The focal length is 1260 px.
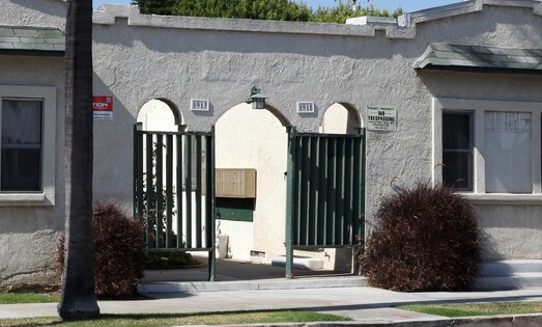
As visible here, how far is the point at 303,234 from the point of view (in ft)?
60.3

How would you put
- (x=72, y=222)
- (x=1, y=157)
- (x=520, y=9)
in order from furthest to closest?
(x=520, y=9) > (x=1, y=157) > (x=72, y=222)

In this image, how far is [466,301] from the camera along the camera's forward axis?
1690 cm

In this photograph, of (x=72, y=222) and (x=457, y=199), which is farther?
(x=457, y=199)

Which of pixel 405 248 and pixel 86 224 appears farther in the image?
pixel 405 248

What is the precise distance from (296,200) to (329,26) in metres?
2.59

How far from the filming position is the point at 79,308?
44.3 feet

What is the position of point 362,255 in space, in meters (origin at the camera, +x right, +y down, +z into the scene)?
(1.34, 1.36, 18.85)

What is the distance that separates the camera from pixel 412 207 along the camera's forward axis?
18.3 meters

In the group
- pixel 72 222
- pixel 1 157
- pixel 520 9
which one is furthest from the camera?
pixel 520 9

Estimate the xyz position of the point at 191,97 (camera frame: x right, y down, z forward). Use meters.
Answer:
(-1.13, -0.94, 17.71)

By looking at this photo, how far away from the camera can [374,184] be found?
1881 centimetres

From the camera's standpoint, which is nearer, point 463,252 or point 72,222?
point 72,222

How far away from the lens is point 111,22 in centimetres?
1716

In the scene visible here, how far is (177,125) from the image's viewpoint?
58.5ft

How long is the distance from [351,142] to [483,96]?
234 cm

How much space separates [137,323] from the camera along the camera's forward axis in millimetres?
13460

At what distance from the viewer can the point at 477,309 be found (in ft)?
51.4

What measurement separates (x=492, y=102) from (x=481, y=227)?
6.39 feet

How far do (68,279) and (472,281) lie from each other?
7261 mm

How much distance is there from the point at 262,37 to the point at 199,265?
369 centimetres

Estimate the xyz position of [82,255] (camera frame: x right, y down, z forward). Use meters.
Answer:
(-2.04, 1.00, 13.49)

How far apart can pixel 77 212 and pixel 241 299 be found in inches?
147
